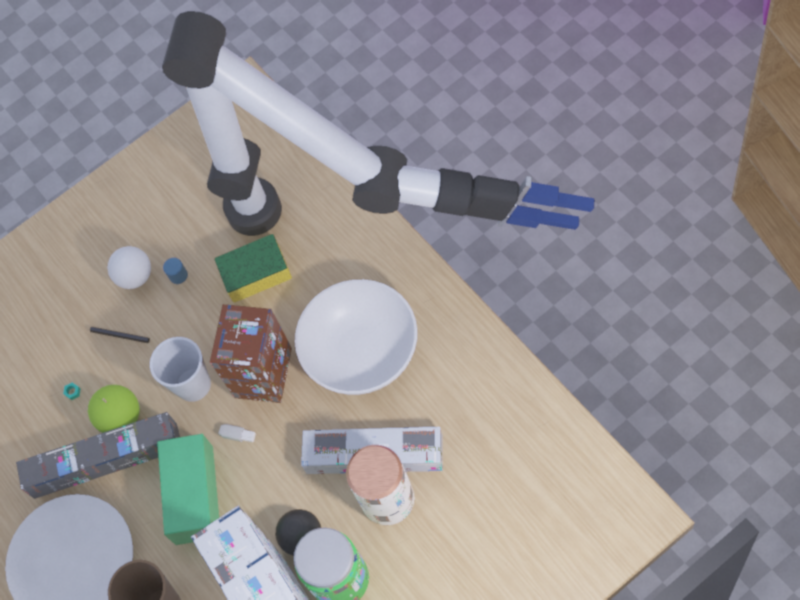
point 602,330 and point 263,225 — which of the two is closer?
point 263,225

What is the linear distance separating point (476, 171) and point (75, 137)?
0.92m

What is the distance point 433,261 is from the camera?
1792 millimetres

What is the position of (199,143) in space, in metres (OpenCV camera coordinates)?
(-0.284, -0.221, 1.915)

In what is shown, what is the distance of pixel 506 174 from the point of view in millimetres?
2889

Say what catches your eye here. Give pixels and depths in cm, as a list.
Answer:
- plug [236, 433]: 171.4 cm
- ball [294, 528]: 160.8 cm

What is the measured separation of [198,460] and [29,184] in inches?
61.35

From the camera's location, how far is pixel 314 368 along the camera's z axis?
172.4cm

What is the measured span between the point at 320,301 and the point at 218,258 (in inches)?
6.13

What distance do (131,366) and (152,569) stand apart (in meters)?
0.31

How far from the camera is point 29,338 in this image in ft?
5.98

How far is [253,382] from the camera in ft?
5.50

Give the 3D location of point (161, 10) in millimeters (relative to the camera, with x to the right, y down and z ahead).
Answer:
(-561, -681, 3186)

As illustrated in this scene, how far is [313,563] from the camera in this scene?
1524mm

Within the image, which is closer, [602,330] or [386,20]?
[602,330]

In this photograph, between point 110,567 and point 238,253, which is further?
point 238,253

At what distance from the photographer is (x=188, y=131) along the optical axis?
1.93 m

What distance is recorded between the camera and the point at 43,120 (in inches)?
122.04
